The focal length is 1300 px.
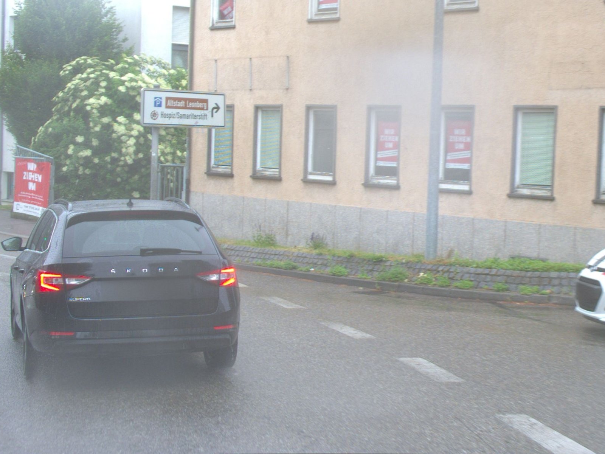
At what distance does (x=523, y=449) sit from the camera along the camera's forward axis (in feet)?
25.8

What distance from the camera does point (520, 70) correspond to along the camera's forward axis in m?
21.9

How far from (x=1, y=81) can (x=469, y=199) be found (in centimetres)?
3156

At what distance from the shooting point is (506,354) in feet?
40.2

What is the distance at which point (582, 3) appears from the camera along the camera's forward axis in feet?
68.4

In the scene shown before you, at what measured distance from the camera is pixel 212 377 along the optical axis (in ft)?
32.6

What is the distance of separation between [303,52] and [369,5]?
2180mm

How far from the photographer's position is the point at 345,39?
997 inches

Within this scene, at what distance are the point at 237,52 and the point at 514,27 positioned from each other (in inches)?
289

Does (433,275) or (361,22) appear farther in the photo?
(361,22)

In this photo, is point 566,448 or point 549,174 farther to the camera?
point 549,174

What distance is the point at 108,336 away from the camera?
381 inches

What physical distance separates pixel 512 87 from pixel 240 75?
7636mm

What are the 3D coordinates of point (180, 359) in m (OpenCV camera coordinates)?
(-0.93, 1.00, 9.83)

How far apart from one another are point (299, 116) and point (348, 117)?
2.92 m

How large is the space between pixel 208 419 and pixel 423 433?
1.78m

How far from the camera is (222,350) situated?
978 centimetres

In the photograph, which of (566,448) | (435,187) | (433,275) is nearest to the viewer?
(566,448)

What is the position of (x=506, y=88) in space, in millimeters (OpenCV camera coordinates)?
(3496, -2352, 22182)

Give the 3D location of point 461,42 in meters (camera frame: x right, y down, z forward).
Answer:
(2.82, -3.25, 22.95)

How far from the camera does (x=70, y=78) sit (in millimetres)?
39979

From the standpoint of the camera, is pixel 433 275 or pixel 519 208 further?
pixel 519 208

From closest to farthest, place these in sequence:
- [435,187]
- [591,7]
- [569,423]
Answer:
1. [569,423]
2. [591,7]
3. [435,187]
